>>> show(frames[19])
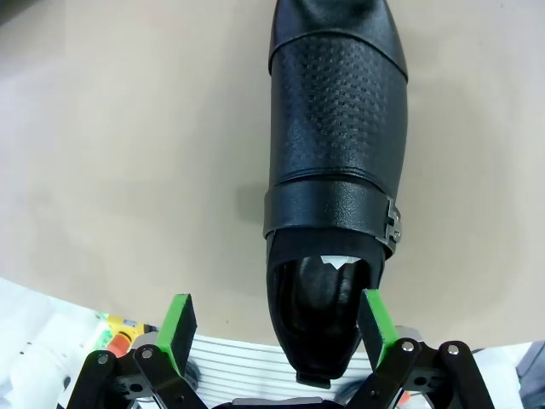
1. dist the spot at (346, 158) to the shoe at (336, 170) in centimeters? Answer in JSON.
{"answer_cm": 0.7}
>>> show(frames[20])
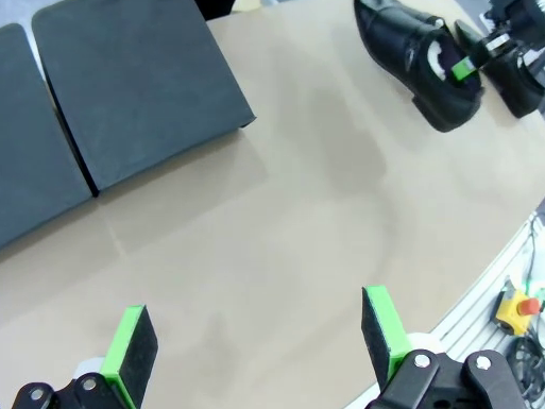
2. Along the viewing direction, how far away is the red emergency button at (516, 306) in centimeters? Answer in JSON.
{"answer_cm": 68.1}
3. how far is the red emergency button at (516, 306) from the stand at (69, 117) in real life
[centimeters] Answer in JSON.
{"answer_cm": 86.2}
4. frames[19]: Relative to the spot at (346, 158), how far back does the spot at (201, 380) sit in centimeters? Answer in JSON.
{"answer_cm": 47.6}
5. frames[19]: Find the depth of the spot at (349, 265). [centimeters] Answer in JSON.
{"answer_cm": 13.7}
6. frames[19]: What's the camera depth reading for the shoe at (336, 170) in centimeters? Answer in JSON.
{"answer_cm": 13.9}
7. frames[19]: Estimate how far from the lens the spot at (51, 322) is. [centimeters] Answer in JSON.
{"answer_cm": 48.3}
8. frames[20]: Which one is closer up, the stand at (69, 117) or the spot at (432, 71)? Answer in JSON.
{"answer": "stand at (69, 117)"}
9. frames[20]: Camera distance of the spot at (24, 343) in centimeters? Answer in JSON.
{"answer_cm": 37.1}
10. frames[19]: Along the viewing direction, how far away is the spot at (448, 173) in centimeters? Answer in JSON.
{"answer_cm": 20.3}
